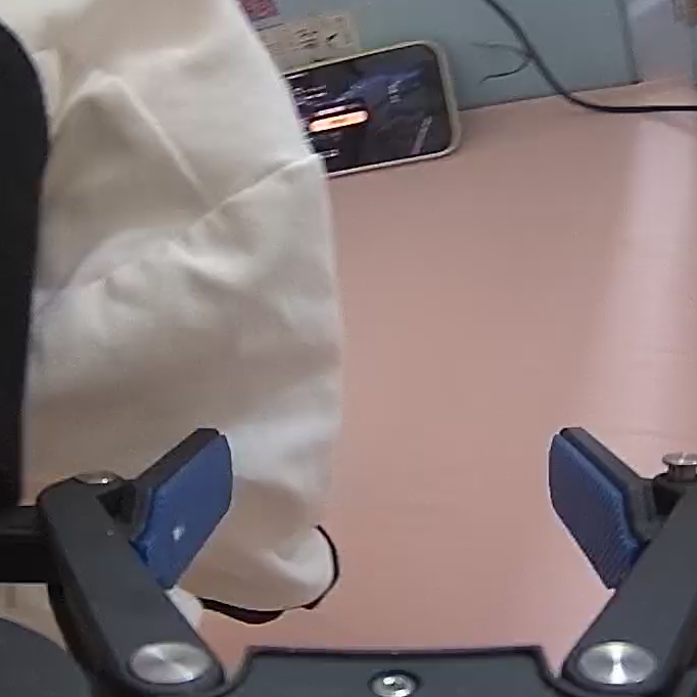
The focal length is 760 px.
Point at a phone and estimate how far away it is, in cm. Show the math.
Position in the image: (370, 110)
Edges: (362, 54), (388, 164)
Span in pixels = √((388 − 362)² + (164 − 54)²) = 113 px
Actual span ≈ 7.3 cm
Distance from the camera = focal length × actual span ÷ span in pixels = 760 × 7.3 ÷ 113 = 49.1 cm
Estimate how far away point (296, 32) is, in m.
0.472
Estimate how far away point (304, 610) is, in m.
0.279
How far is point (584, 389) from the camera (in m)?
0.316
